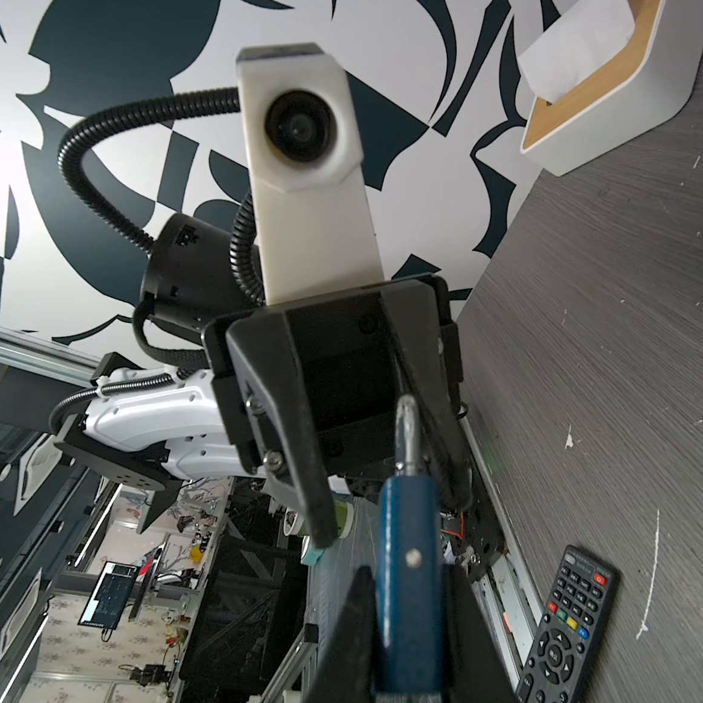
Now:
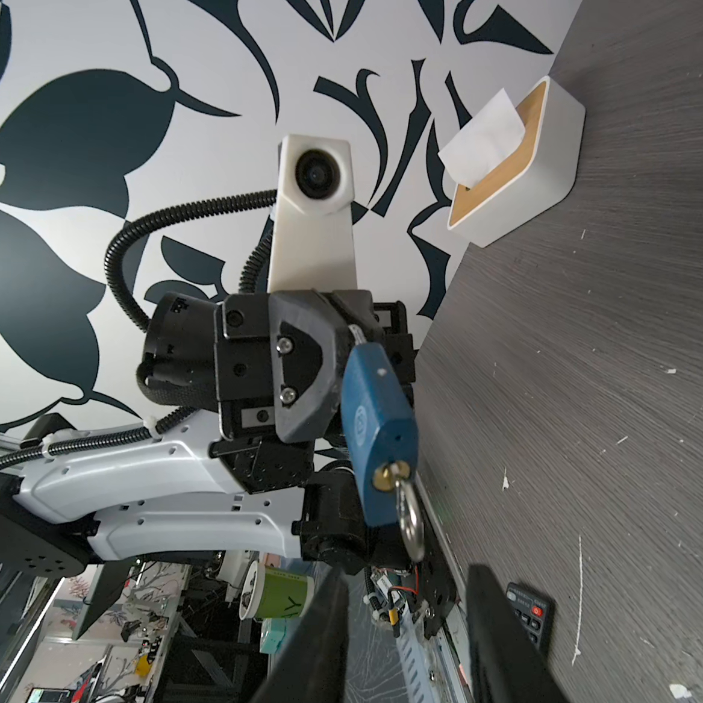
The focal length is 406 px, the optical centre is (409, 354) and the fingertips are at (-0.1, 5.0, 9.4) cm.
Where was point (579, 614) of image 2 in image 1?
[650, 591]
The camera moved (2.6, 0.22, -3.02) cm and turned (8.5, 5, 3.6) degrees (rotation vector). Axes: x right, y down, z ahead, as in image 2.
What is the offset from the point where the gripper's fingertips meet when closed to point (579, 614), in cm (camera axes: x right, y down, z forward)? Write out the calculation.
Match in image 1: (650, 591)
Lens distortion: small
With the camera's turn undone = (650, 591) rotated by (-8.5, -5, -3.6) degrees = (642, 649)
Disparity in x = 642 - 579 = 63 px
Pixels from centre = 642 - 409 = 233 px
Depth = (focal length · move right - pixels from centre · move ahead) / disparity = (406 · 2.6 - 233 · (-3.02)) / 63 = (1055.6 - (-703.66)) / 63 = 1759.26 / 63 = 27.9 cm
Right of the camera ≈ 11.8 cm
Down from the camera ≈ 16.8 cm
Offset = (right, down, depth) - fingertips = (11.8, 16.8, 27.9) - (-0.1, 5.0, 9.4) = (11.9, 11.8, 18.5) cm
Is that point where the fingertips would close? no
